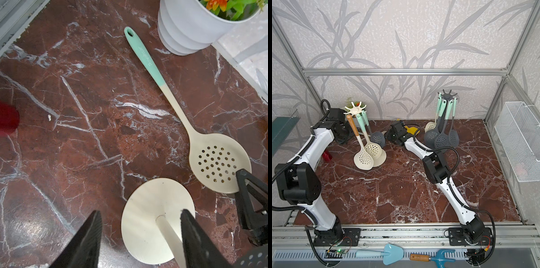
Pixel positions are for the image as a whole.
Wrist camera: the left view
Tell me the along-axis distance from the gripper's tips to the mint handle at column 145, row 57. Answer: Approx. 227 mm.
